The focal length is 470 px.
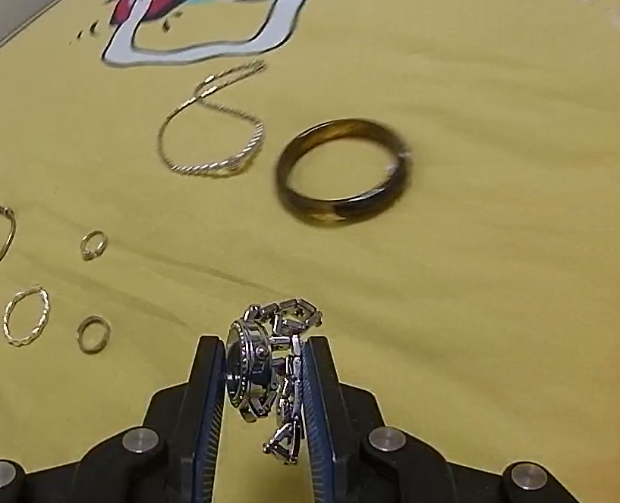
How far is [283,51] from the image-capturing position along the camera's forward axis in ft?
1.183

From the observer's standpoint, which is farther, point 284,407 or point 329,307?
point 329,307

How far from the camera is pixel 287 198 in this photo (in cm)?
25.6

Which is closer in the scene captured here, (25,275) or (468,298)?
(468,298)

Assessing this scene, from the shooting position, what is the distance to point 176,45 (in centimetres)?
42.1

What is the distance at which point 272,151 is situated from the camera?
11.24 inches

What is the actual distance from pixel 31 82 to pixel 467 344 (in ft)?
1.878

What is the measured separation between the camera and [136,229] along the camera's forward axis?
26.9 cm

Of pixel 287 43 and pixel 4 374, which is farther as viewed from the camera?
pixel 287 43

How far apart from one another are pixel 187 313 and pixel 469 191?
0.516 ft

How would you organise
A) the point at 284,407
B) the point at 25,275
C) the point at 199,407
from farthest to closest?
the point at 25,275 → the point at 284,407 → the point at 199,407

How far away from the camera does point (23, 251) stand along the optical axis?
11.15 inches

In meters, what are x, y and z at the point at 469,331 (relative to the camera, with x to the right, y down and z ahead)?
(0.068, 0.034, 0.191)

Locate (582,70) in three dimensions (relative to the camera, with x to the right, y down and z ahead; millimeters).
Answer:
(201, -126, 279)

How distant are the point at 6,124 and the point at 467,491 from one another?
541 mm

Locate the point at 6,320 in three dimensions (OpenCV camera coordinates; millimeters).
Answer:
(-190, 46, 250)

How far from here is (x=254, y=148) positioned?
289mm

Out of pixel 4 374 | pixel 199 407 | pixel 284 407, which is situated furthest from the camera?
pixel 4 374

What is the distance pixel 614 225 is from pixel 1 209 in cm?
42.1

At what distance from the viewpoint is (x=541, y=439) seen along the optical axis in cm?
15.5

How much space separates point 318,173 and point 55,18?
2.391 ft

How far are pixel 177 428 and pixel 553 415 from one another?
14.7 cm

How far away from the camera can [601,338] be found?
0.173 meters
